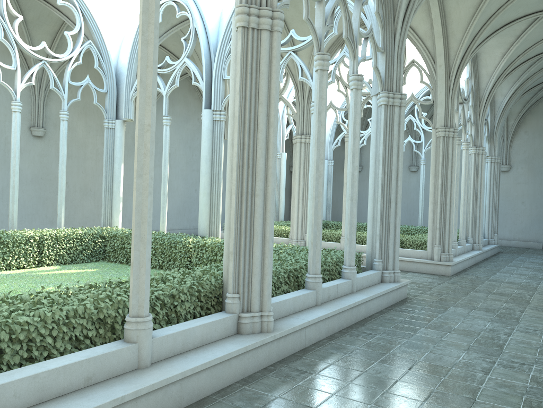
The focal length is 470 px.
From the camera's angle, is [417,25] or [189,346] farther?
[417,25]

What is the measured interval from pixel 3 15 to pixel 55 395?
35.8ft

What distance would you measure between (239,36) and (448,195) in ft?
31.3

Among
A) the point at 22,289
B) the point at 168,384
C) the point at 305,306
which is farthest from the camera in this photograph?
the point at 22,289

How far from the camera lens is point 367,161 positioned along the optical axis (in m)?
27.9

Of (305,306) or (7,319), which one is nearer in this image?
(7,319)

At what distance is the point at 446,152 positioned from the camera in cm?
1305

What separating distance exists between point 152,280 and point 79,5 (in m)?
10.4

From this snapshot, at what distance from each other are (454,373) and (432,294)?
494cm

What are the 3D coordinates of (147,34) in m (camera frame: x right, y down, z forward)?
(-1.09, -1.49, 4.15)

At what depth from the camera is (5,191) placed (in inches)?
612

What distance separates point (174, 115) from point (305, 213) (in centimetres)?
945

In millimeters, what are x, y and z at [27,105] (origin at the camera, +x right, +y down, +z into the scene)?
(-8320, -3341, 16057)

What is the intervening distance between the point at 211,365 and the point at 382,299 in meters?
4.69

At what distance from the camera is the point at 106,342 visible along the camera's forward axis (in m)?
4.52

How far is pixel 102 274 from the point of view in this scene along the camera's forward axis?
34.3 ft

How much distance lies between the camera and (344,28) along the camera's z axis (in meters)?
7.74

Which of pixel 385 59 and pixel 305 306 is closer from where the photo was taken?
pixel 305 306

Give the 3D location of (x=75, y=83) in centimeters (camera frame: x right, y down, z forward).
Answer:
(-540, -332, 1294)

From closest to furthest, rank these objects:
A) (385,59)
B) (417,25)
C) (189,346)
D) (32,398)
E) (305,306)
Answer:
(32,398)
(189,346)
(305,306)
(385,59)
(417,25)

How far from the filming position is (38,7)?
14612 mm

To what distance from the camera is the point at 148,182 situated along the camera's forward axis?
4.16m

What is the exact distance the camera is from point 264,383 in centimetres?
483
